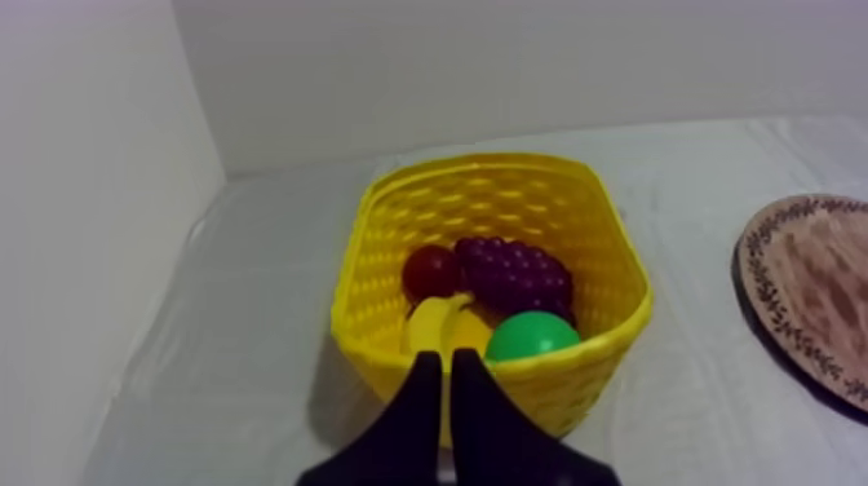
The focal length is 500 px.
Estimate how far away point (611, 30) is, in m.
0.580
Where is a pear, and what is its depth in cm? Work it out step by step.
Pixel: (530, 338)
Opposite edges: (489, 340), (571, 327)
Size in pixels = sqrt((571 - 489)^2 + (340 - 327)^2) = 83 px
True size: about 5.5 cm
Depth = focal length * true size / size in pixels = 500 * 5.5 / 83 = 33.1 cm
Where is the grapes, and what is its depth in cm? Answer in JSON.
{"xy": [514, 273], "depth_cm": 37.2}
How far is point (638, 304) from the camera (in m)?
0.265
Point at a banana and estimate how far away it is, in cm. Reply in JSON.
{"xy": [437, 323], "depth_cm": 37.8}
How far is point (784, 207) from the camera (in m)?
0.434
